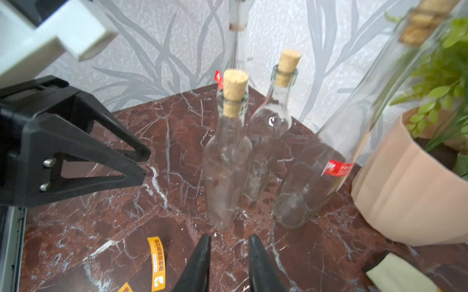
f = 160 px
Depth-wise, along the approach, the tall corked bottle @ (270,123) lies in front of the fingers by 6.3 in.
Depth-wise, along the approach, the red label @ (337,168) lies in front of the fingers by 4.3 in.
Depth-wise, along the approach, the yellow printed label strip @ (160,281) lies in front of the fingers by 3.3 in.
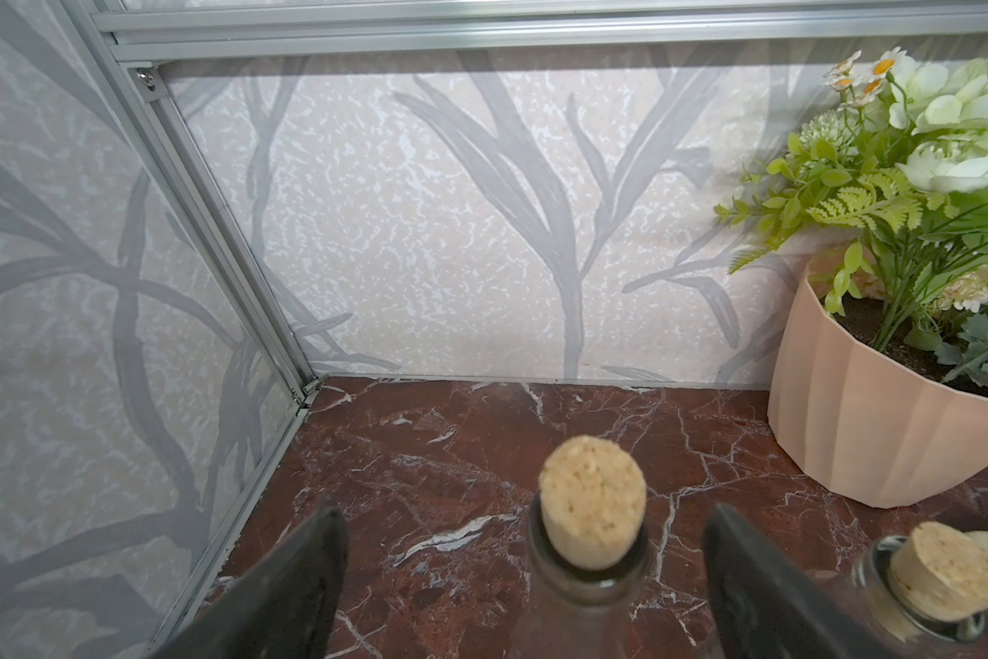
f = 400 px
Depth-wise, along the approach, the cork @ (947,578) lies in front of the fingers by 0.4 in.
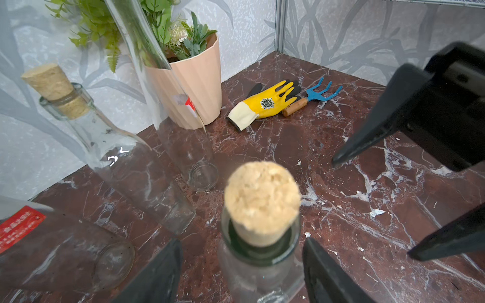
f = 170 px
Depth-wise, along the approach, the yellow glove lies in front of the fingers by 17.0 in.
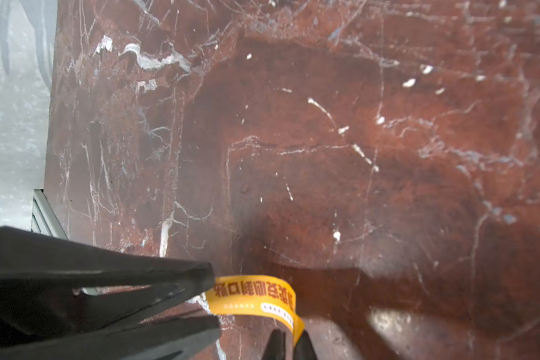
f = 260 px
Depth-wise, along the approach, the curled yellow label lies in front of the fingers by 1.1 in.
